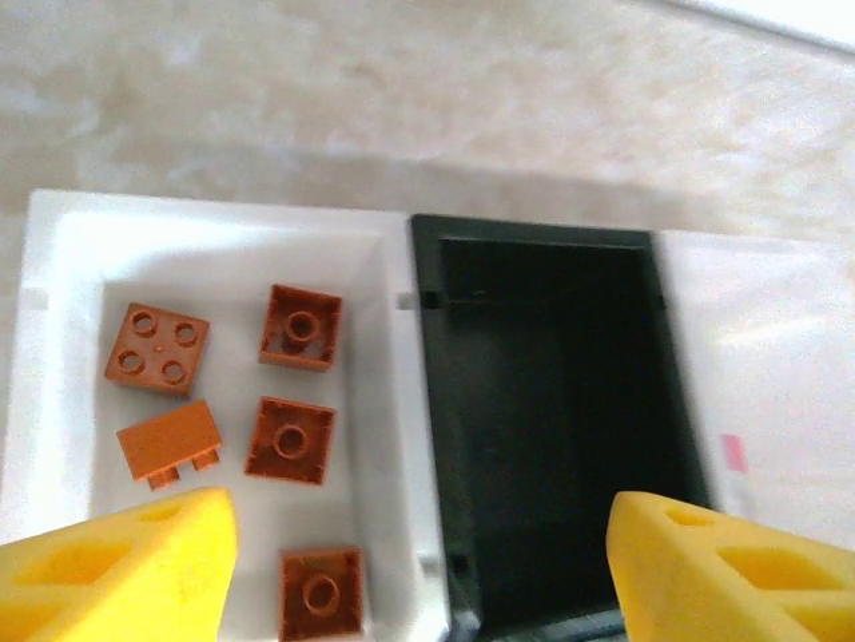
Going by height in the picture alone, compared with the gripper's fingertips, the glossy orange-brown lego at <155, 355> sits higher.
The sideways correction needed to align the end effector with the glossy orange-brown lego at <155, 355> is 10.6 centimetres left.
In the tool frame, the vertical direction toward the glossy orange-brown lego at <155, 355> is down.
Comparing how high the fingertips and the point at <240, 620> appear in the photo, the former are higher.
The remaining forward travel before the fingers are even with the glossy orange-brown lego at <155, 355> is 11.1 centimetres.
